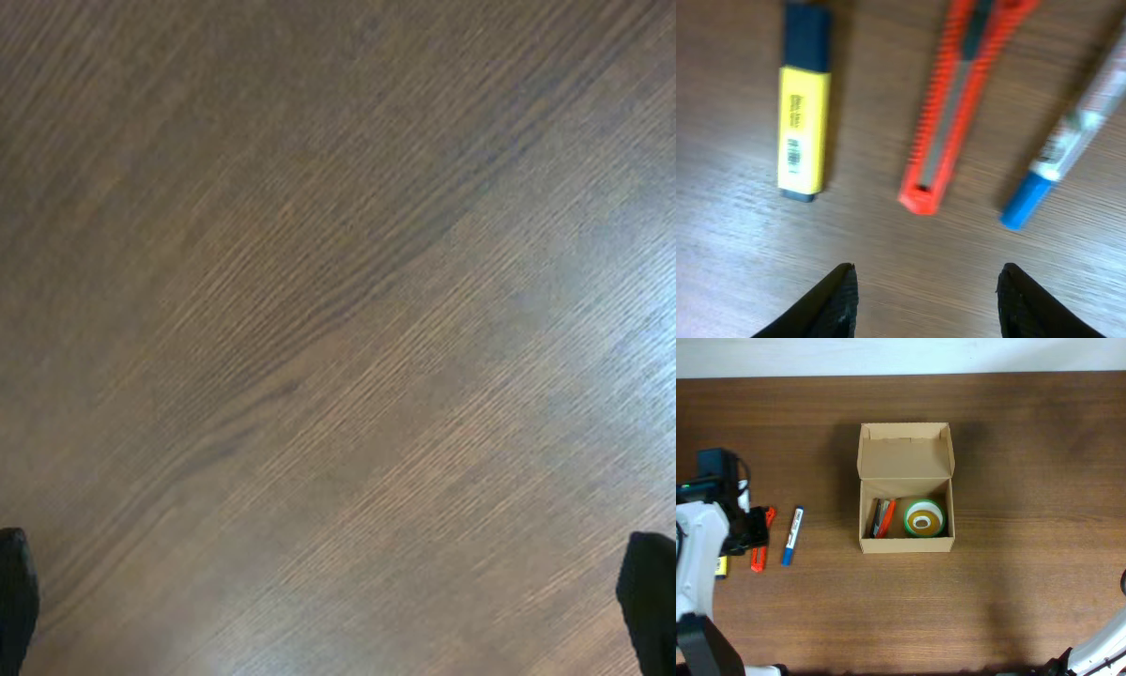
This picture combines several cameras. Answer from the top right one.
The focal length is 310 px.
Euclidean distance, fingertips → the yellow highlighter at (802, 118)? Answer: Approximately 12.4 centimetres.
